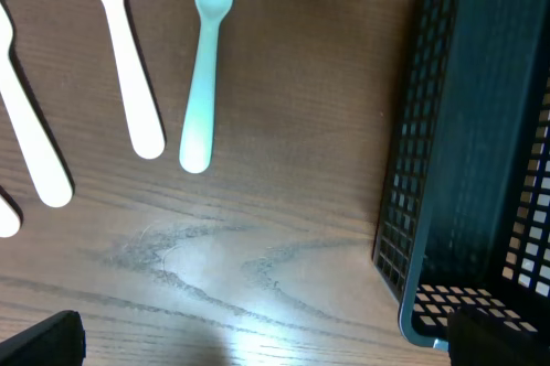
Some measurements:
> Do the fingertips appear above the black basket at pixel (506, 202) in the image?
no
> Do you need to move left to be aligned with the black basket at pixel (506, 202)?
no
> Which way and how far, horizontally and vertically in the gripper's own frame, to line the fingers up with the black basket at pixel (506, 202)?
right: 7.3 in and down: 2.2 in
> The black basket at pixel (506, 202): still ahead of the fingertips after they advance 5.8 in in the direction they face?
yes
